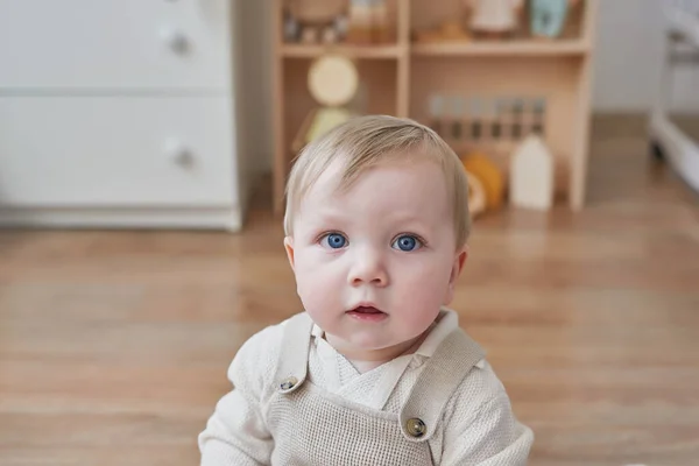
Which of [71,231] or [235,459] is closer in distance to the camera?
[235,459]

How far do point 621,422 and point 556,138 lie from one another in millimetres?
1062

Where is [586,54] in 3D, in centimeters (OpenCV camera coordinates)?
(48, -36, 195)

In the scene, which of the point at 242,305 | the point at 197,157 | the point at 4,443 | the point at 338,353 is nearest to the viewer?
the point at 338,353

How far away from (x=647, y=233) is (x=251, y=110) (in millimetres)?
907

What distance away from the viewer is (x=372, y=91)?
83.0 inches

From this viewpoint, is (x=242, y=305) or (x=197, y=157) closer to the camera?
(x=242, y=305)

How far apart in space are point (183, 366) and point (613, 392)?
0.57m

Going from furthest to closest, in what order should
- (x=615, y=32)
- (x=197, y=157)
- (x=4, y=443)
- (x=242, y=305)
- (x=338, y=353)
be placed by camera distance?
(x=615, y=32) > (x=197, y=157) > (x=242, y=305) > (x=4, y=443) > (x=338, y=353)

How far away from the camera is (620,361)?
4.38 ft

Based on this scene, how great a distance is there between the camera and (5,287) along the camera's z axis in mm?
1589

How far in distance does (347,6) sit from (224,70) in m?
0.36

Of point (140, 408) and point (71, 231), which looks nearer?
point (140, 408)

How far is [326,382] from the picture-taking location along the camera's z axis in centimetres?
87

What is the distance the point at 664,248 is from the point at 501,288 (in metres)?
0.39

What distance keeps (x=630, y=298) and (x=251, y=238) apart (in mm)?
707

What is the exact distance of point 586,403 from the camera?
122 centimetres

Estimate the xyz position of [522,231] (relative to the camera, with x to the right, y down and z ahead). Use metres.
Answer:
(0.34, 0.00, 1.88)

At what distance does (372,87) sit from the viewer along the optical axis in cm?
211

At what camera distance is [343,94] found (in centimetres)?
192

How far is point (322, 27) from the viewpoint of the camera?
2000 mm

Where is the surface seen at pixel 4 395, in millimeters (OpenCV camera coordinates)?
(-441, 208, 1234)

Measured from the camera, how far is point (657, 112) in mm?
2416
